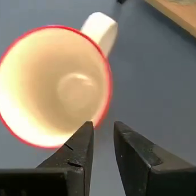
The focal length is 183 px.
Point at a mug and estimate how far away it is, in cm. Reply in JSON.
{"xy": [52, 84], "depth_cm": 17.6}
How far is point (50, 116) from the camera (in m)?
0.168
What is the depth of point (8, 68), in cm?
14.1
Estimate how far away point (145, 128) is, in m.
0.226
